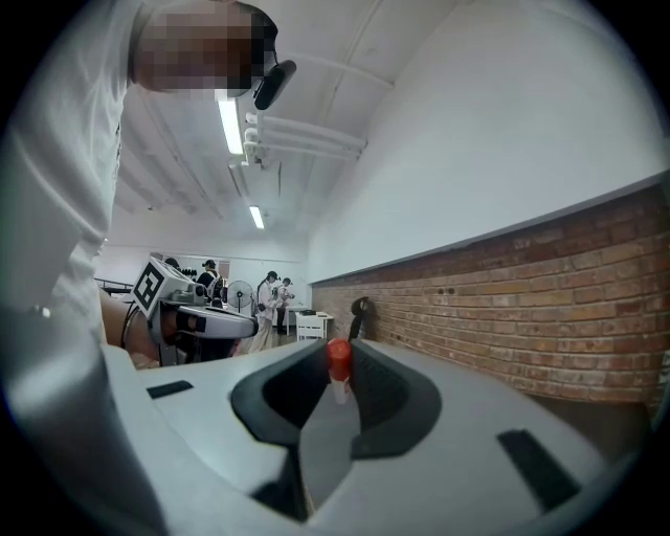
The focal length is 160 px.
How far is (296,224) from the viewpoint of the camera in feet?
15.113

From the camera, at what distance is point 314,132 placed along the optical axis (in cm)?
137.7

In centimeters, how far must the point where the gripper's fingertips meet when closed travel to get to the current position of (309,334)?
207.6

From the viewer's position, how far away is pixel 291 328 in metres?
4.234

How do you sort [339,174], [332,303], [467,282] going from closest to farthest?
[467,282] < [339,174] < [332,303]

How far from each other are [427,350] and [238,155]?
9.713ft

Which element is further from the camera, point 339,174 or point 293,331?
point 293,331

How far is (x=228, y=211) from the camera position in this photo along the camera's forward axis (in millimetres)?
4316

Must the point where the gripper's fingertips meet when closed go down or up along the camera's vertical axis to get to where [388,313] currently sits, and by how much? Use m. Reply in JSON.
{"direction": "down", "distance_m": 0.362}

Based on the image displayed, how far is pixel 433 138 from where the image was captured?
2.281ft

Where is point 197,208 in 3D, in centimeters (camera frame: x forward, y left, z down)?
(405.0, 463.2, -183.7)

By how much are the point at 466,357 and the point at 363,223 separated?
1336 millimetres

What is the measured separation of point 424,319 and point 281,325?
13.475ft

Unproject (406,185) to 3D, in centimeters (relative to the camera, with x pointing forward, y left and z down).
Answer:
(95.3, -46.2, -52.9)

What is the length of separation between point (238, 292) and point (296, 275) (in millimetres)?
1870

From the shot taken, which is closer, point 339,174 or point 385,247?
point 385,247

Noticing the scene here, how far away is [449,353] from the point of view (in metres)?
0.706

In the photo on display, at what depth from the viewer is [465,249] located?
69.1 cm

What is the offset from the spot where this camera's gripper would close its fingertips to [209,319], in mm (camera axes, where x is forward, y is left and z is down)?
(61, 160, 19)

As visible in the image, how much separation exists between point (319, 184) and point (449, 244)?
9.000 ft

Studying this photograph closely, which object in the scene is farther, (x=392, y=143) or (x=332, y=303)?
(x=332, y=303)

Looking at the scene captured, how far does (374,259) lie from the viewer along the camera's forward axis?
1.315 metres

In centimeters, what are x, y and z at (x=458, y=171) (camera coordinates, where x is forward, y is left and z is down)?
(58.9, -57.7, -45.0)

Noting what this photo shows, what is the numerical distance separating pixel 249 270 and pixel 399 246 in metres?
4.814

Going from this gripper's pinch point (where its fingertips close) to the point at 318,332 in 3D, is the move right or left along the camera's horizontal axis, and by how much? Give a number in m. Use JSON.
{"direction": "left", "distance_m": 0.241}

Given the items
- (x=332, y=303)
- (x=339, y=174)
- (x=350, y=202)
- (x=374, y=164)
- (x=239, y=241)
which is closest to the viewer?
(x=374, y=164)

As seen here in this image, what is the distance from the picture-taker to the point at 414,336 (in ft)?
3.211
